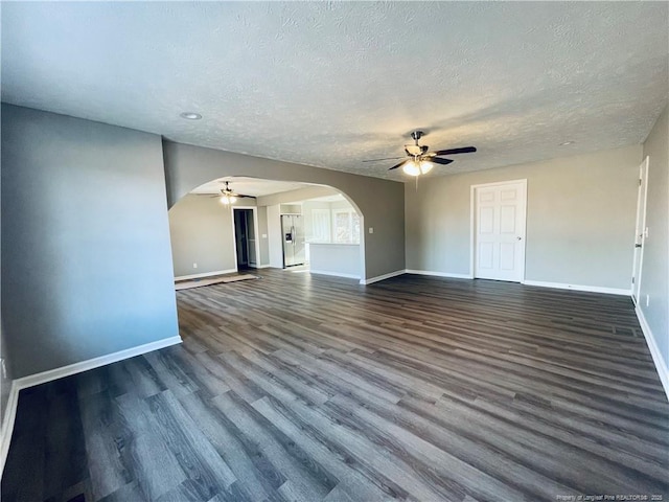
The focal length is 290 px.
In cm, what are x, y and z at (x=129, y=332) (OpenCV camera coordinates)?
(-227, 90, 322)

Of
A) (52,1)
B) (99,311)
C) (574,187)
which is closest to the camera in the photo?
(52,1)

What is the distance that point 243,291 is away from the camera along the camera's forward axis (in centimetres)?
636

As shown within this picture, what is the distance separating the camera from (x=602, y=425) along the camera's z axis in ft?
6.26

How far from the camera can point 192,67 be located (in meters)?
1.98

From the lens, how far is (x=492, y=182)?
20.0ft

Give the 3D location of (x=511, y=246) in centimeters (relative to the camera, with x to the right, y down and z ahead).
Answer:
(369, -10, 607)

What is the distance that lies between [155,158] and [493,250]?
636 cm

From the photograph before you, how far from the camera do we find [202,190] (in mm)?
7836

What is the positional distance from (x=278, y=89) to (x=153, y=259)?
7.77 feet

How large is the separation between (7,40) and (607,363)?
16.4ft

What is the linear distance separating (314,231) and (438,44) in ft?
28.0

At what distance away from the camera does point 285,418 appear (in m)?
2.10

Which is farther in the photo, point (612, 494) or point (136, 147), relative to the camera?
point (136, 147)

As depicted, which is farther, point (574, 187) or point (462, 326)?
point (574, 187)

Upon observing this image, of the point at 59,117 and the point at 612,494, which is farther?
the point at 59,117

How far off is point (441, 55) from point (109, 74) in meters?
2.30

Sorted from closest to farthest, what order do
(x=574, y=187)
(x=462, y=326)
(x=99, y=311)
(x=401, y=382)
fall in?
(x=401, y=382)
(x=99, y=311)
(x=462, y=326)
(x=574, y=187)

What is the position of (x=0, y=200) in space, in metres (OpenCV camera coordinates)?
(-2.81, -0.43, 2.45)

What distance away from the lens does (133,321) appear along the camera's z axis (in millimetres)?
3244

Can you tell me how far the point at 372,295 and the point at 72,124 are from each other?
4743 millimetres

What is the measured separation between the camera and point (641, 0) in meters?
1.48

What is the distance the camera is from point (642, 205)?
434cm
